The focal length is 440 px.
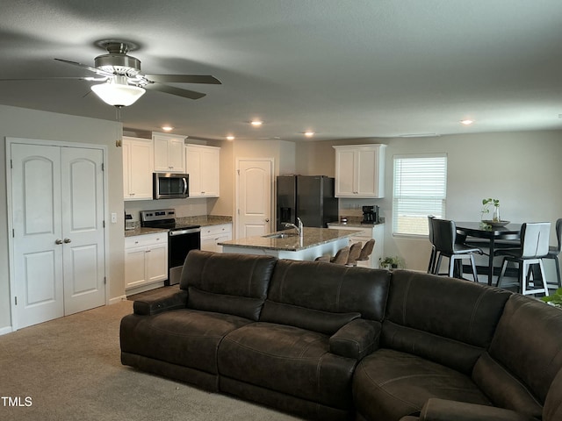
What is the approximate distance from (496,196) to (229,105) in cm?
468

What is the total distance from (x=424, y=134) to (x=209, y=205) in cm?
404

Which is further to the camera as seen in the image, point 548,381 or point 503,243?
point 503,243

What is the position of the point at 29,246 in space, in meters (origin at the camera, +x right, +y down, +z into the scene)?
(-2.70, 0.38, 4.70)

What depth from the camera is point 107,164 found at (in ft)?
18.0

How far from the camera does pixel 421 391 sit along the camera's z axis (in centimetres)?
230

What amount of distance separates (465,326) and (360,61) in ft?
5.92

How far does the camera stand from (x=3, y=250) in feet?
14.7

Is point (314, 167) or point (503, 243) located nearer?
point (503, 243)

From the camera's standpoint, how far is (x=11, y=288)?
456cm

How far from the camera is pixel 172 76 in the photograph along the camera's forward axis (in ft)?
8.11

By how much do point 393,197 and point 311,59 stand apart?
5.26m

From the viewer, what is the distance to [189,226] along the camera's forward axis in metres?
6.92

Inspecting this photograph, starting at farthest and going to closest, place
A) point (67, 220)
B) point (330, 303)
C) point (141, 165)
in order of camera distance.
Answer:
point (141, 165) > point (67, 220) > point (330, 303)

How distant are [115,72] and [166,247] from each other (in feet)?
13.9

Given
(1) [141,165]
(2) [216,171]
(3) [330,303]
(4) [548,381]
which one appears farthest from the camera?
(2) [216,171]

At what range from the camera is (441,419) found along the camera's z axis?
1.88 metres

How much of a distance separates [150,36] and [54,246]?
3444 mm

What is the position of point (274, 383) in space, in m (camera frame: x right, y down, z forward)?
(-0.04, 1.16, 2.94)

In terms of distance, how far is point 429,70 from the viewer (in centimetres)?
304

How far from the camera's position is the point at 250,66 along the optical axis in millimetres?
2941

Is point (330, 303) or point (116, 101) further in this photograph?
point (330, 303)

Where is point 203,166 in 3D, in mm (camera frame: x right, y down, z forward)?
(-1368, -781, 7711)
